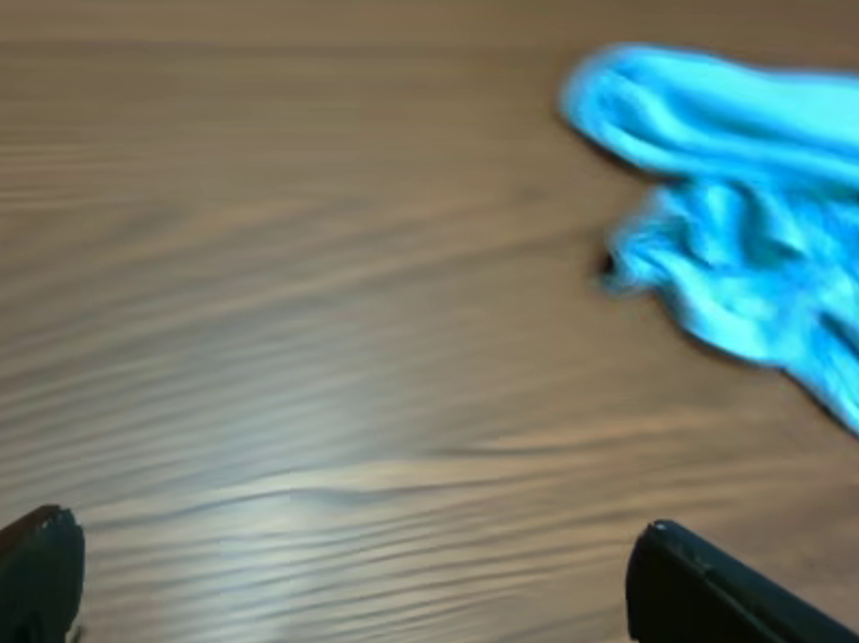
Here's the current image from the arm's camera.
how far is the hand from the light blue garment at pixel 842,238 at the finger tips 37.9 cm
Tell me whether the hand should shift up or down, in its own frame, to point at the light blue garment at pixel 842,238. down
